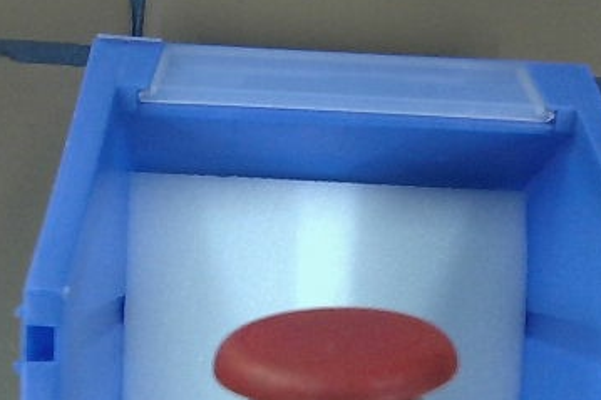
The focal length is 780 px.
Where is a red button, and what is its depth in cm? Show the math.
Pixel: (332, 372)
Edge pixels: (215, 370), (454, 370)
Size in the image = 454 - 215 = 239 px
Physical size ~ 4.2 cm
Depth = focal length * physical size / size in the image = 780 * 4.2 / 239 = 13.7 cm
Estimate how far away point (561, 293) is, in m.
0.31
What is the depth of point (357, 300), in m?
0.34
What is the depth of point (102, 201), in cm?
27.6
